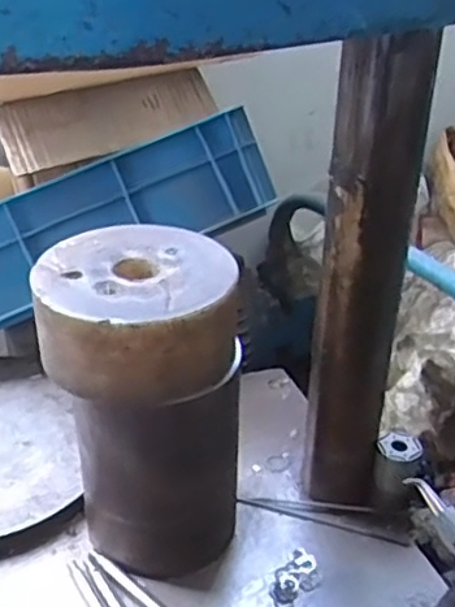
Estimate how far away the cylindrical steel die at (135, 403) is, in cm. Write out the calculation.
Endpoints: (138, 224), (146, 577)
True span: about 28.3 cm
Apparent span = sqrt((146 - 138)^2 + (577 - 224)^2) = 353 px
Focal length: about 770 px
Depth = focal length * true span / apparent span = 770 * 28.3 / 353 = 61.7 cm
